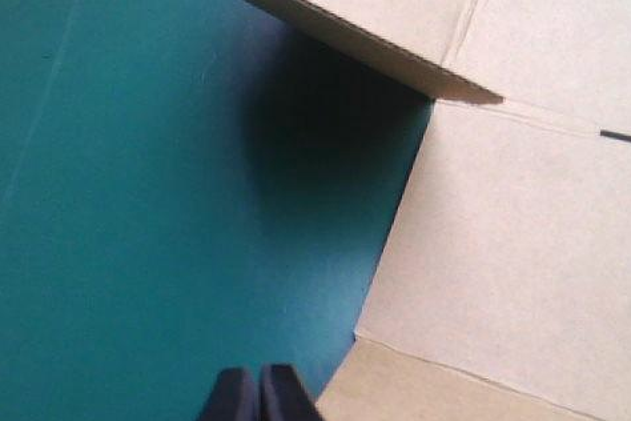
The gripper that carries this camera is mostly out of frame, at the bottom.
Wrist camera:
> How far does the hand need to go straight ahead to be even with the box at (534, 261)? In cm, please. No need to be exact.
10 centimetres.
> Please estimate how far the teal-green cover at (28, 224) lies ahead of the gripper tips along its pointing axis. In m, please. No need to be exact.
0.14 metres.
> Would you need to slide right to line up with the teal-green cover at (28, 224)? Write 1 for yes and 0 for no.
0
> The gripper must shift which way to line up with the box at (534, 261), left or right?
Right.
